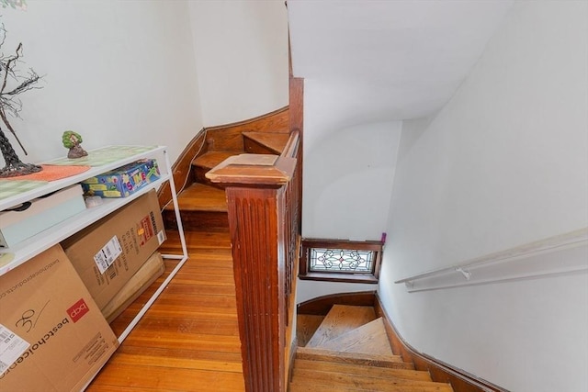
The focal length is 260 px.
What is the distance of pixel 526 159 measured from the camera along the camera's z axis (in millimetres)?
1024

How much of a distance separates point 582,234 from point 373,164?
212 centimetres

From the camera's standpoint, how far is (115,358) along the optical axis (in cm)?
122

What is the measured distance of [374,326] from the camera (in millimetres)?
2941

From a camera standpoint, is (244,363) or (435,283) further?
(435,283)

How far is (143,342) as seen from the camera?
1287mm

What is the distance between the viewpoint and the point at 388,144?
2.71 m

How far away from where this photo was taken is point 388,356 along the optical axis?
90.0 inches

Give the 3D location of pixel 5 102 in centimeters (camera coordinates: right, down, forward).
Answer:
(-114, -37, 103)

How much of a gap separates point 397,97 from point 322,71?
0.57 meters

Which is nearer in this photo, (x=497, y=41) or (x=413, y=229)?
(x=497, y=41)

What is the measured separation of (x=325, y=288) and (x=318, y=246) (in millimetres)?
697

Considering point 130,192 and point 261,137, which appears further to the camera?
point 261,137

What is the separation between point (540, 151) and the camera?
0.96m

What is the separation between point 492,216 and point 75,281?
1.82 meters

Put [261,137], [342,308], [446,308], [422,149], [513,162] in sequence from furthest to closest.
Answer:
[342,308], [261,137], [422,149], [446,308], [513,162]

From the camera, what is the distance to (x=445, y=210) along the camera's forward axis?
5.54 ft

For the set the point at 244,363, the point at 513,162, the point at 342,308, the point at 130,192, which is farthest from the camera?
the point at 342,308

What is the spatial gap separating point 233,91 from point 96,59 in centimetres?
125

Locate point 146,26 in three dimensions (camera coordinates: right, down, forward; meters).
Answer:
(-1.05, -1.21, 1.85)

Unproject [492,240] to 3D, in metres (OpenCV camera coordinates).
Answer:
(0.92, 0.21, 1.21)

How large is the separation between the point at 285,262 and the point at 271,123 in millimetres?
1968

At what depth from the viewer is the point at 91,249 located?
1152 millimetres
